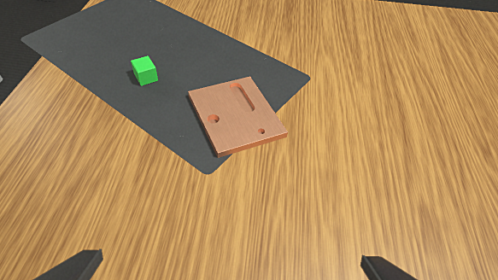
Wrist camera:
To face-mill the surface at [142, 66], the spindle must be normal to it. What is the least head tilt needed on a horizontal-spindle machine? 88 deg.
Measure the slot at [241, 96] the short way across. 0.7 inches.
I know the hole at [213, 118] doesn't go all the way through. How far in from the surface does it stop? 0.4 inches.
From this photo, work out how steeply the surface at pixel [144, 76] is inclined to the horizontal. 90 deg.
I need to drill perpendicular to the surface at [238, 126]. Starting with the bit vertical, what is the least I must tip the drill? 0 deg.
